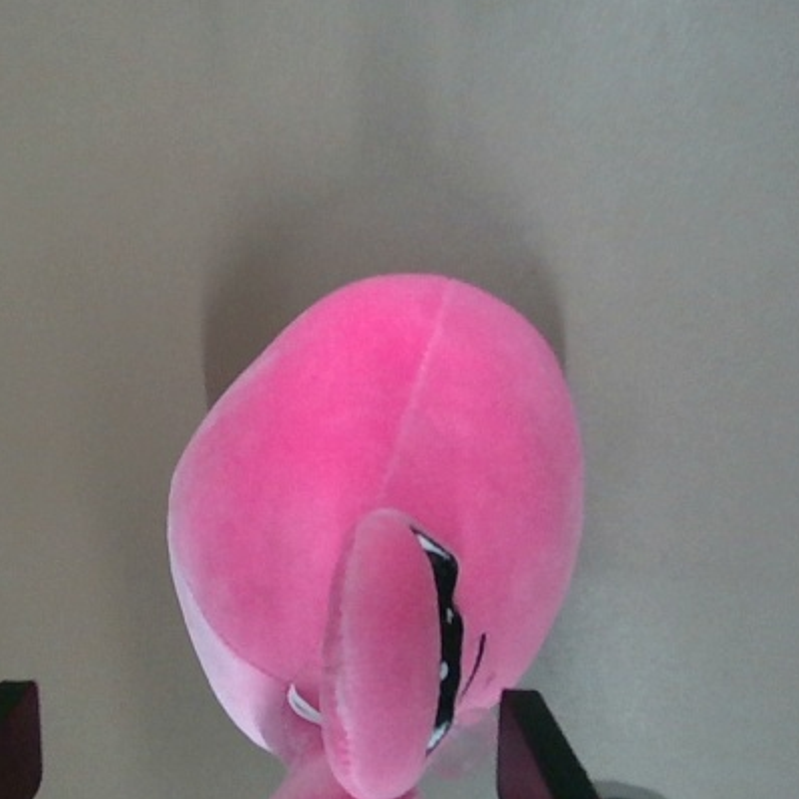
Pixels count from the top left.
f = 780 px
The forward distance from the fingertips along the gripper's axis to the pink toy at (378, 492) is 4.2 cm.
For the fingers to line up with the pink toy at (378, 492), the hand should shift 2.6 cm right.
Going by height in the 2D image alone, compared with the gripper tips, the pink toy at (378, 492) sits higher.
